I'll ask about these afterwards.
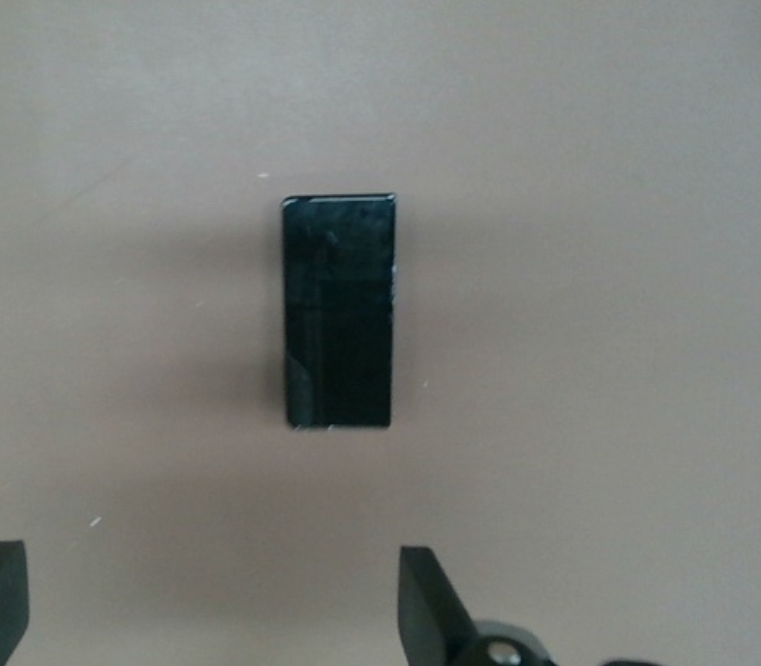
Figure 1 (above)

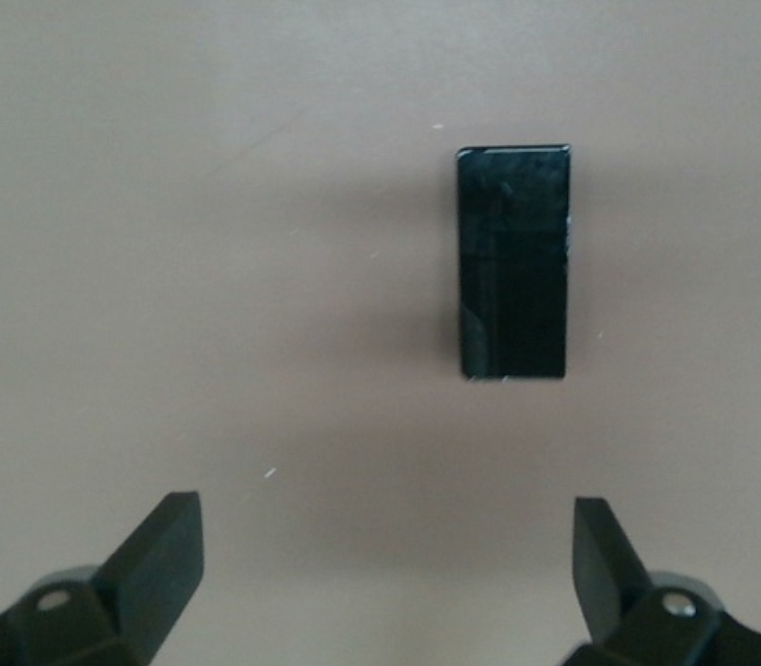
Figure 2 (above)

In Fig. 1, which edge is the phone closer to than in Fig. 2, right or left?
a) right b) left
b) left
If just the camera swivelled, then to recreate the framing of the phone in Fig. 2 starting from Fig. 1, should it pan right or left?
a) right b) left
b) left
